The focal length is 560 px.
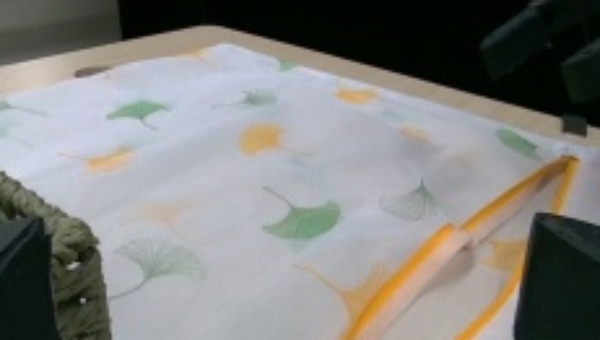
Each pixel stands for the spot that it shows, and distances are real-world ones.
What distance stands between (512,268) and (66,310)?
27.0 centimetres

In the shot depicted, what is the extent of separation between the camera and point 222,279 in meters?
0.29

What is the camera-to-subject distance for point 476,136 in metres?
0.49

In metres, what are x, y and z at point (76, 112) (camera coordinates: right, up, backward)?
(-0.192, 0.050, -0.466)

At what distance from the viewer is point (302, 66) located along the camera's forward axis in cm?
62.8

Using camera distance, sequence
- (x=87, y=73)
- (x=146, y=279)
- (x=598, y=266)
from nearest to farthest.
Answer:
1. (x=598, y=266)
2. (x=146, y=279)
3. (x=87, y=73)

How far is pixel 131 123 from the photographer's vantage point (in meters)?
0.46

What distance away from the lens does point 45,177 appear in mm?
361

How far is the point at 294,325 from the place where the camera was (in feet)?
0.86

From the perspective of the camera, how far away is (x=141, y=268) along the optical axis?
28.9 cm

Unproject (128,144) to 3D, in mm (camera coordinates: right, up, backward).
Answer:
(-132, 20, -421)

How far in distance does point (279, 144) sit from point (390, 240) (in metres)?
0.14

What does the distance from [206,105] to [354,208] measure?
20.3cm

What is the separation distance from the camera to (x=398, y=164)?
43.0 centimetres

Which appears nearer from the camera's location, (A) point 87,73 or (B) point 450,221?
(B) point 450,221

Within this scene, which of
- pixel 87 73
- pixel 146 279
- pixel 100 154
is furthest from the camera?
pixel 87 73

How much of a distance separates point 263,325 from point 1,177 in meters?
0.15

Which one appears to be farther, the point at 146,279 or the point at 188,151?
the point at 188,151

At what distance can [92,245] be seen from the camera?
0.395 ft

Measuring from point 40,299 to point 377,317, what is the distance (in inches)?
8.38

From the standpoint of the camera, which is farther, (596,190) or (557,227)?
(596,190)

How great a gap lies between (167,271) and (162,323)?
40 mm

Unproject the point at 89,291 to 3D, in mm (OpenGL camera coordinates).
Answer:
(-48, -28, -123)
